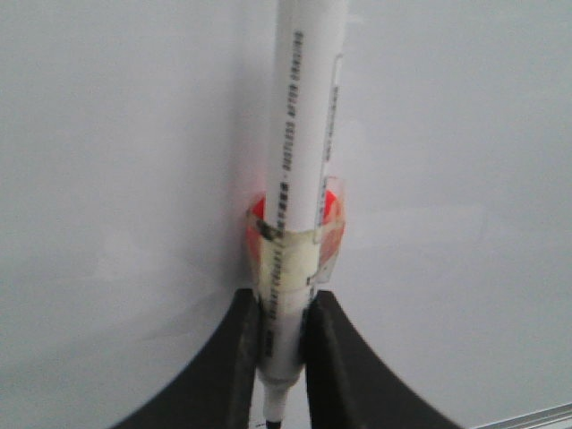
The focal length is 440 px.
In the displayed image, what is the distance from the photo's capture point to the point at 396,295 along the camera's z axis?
15.8cm

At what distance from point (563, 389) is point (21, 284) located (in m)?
0.224

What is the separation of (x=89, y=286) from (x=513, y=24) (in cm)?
14.9

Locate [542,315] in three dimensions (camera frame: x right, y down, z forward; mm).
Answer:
(104, 41, 182)

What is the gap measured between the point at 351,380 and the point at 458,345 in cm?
11.8

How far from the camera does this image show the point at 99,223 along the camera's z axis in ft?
0.396

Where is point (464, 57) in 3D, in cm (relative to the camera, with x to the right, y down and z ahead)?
(5.4, -4.8, 13.4)

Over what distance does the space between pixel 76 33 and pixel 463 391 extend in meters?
0.189

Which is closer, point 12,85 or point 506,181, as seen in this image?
point 12,85

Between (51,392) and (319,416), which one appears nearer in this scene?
(319,416)

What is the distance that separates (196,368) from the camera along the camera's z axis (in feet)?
0.255

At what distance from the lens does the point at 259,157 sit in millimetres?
126

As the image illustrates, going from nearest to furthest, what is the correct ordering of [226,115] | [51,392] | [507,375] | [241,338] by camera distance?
[241,338] < [226,115] < [51,392] < [507,375]

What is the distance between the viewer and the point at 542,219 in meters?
0.165

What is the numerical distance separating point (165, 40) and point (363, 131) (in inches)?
2.44

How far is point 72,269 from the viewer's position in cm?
12.4

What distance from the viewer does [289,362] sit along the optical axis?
115 millimetres

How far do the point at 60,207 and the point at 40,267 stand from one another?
0.019 m

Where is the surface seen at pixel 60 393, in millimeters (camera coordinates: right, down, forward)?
(-69, 55, 139)

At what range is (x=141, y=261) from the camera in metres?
0.128

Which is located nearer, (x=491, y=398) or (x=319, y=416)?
(x=319, y=416)

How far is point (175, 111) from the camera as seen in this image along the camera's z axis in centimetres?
11.3

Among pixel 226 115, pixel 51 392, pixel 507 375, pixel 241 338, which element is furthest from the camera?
pixel 507 375
